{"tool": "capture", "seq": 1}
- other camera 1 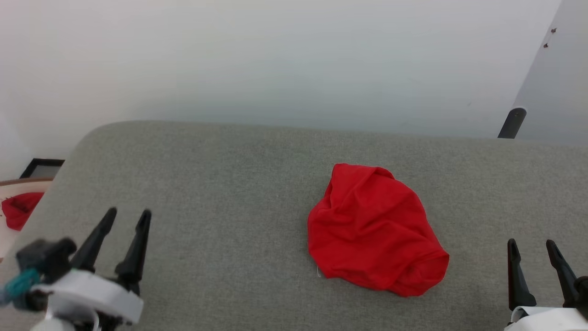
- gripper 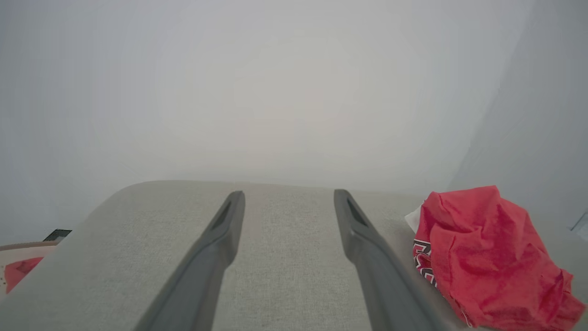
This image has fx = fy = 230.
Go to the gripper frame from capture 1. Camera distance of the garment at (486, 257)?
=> Roughly 258 mm from the viewpoint.
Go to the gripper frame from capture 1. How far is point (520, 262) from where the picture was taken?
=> 252 mm.
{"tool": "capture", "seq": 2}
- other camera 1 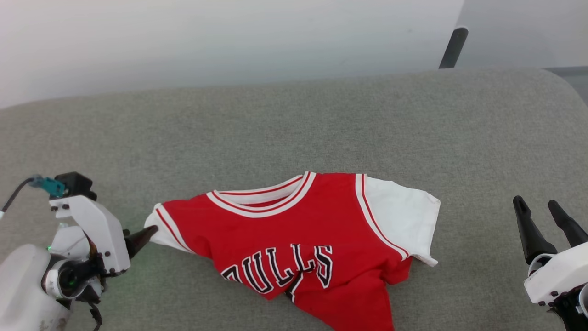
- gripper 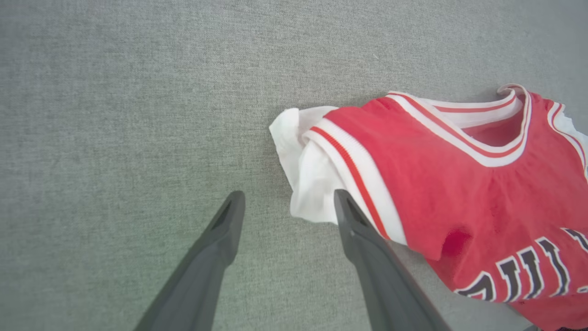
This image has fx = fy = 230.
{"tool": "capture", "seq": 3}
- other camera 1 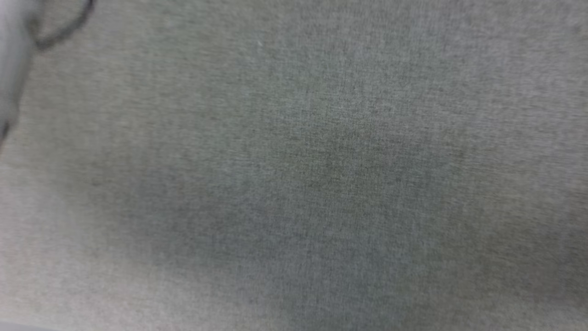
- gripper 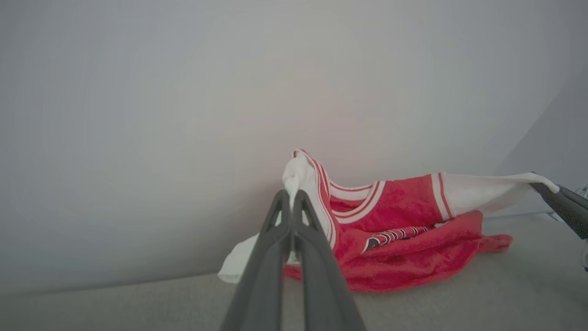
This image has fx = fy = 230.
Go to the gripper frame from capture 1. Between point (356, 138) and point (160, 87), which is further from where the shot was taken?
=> It's point (356, 138).
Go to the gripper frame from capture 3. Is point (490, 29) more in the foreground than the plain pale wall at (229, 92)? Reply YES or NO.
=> NO.
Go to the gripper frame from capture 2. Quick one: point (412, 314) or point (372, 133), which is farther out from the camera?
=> The more distant is point (372, 133).
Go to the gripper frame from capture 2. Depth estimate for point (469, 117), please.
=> Maybe 173 mm.
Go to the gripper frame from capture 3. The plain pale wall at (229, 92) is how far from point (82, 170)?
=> ~160 mm
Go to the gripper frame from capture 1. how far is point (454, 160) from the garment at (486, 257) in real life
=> Approximately 626 mm.
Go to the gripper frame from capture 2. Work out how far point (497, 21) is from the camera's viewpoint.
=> 235 mm from the camera.
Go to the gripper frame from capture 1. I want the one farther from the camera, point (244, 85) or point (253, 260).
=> I'd go with point (244, 85).
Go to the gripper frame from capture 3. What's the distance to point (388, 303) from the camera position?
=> It's roughly 215 mm from the lens.
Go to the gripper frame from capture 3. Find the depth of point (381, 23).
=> Roughly 212 mm from the viewpoint.
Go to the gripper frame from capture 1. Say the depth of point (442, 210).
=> Maybe 302 mm.
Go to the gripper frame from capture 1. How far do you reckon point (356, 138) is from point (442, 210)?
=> I'd say 402 mm.
